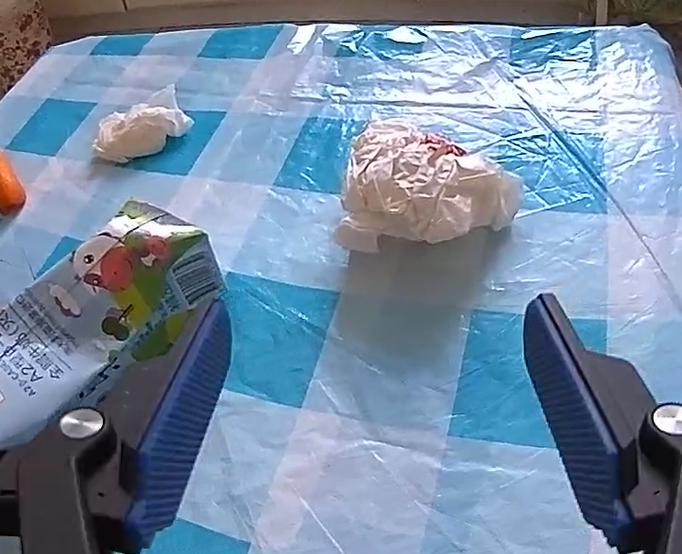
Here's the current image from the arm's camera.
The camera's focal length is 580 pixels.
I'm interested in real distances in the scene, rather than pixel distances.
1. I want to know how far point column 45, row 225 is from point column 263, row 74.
Around 6.6 inches, point to point.
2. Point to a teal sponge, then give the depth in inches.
I'd need a view that shows the teal sponge, and this one doesn't.
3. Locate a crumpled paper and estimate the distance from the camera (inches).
column 426, row 194, 8.8 inches
